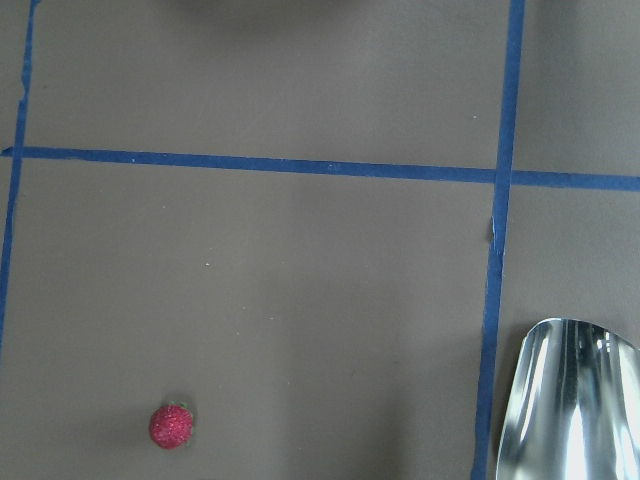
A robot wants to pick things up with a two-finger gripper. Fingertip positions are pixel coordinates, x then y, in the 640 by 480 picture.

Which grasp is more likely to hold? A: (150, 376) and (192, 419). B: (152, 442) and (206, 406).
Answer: B

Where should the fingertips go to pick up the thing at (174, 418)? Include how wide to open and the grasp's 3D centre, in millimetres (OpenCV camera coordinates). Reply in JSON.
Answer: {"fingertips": [[154, 401], [199, 442]], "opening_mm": 47, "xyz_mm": [-111, 141, 355]}

